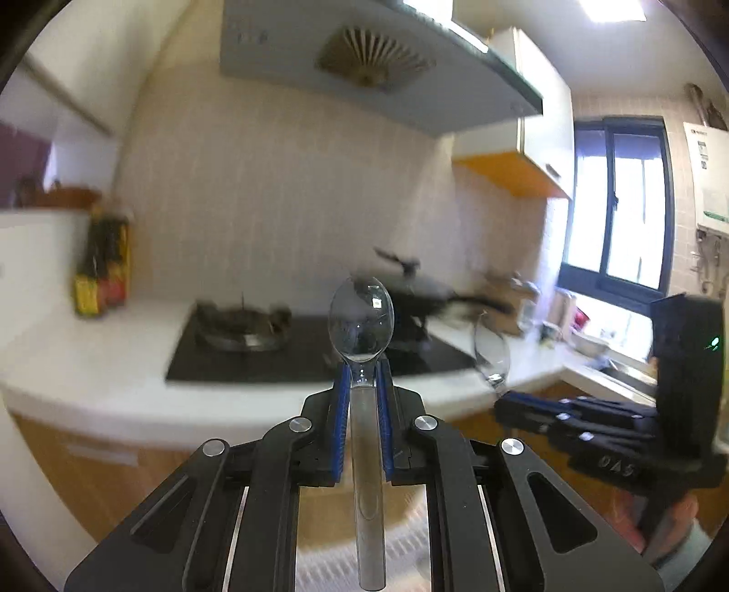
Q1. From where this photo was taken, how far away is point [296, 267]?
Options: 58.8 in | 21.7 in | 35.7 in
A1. 35.7 in

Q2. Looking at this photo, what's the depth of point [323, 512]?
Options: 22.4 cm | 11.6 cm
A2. 22.4 cm

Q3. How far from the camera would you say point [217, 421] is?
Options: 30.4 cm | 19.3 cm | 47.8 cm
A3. 30.4 cm

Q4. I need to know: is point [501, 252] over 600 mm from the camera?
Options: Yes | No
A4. Yes

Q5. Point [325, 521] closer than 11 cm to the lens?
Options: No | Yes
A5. No

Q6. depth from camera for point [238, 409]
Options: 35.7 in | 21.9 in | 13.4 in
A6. 13.4 in

